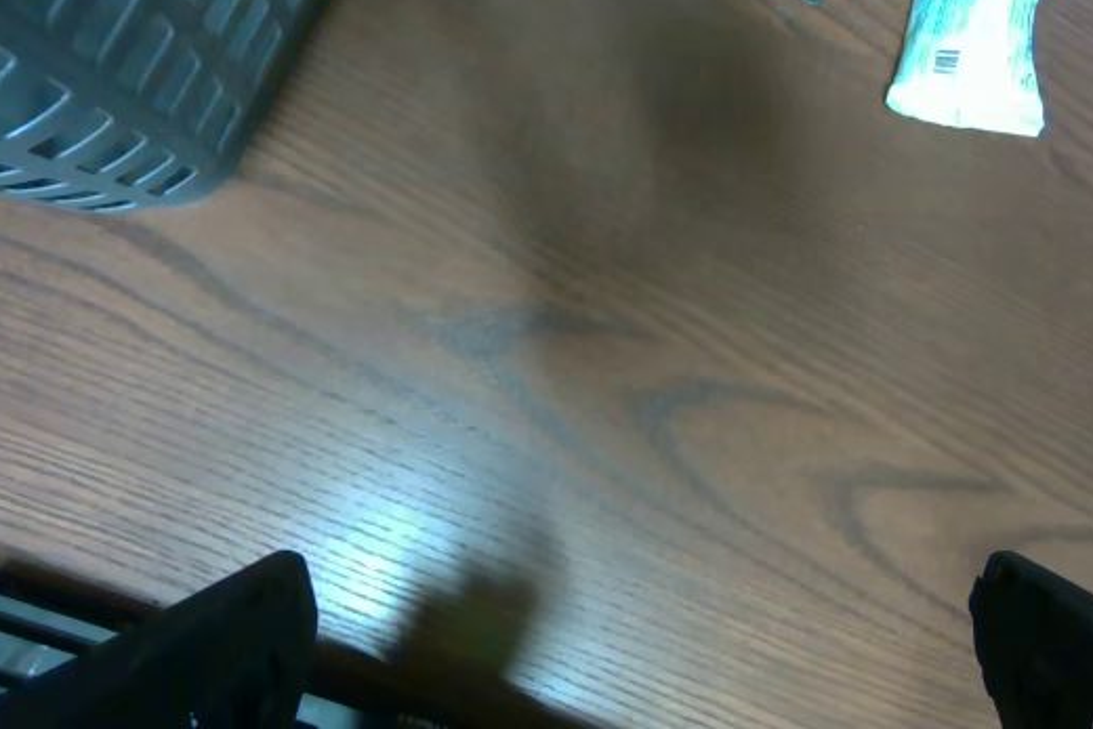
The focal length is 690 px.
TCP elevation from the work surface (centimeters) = 23.8
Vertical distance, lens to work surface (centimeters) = 33.2
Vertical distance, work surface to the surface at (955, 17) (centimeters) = 2.6
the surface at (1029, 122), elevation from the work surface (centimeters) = 2.1
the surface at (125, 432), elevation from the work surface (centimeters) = 0.0
